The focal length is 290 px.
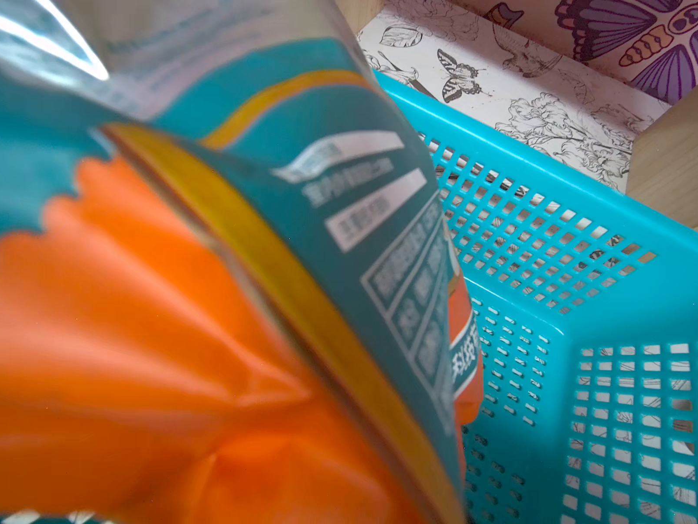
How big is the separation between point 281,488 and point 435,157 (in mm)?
191

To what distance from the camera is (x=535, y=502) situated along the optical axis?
0.185 m

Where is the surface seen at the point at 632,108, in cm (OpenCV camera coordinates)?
(39.2, -19.8, 38.0)

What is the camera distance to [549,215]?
18.5 cm

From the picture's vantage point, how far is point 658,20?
368 mm

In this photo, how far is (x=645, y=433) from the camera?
0.164 meters

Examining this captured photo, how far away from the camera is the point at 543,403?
0.211 meters

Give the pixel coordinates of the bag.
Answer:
(180, 271)

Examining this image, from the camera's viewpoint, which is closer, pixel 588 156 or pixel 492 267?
pixel 492 267

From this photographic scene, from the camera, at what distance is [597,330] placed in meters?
0.213

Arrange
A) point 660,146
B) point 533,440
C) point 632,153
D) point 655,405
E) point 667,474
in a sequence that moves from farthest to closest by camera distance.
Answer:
point 632,153 → point 660,146 → point 533,440 → point 655,405 → point 667,474

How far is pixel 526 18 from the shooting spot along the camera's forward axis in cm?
43.0

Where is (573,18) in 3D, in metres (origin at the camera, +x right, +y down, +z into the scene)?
(0.330, -0.333, 0.406)

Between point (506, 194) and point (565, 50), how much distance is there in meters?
0.428

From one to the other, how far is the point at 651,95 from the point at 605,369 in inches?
18.69

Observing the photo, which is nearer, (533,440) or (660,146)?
(533,440)

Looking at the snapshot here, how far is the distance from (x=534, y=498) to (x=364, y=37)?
468 mm

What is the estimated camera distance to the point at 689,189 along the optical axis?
0.773 feet
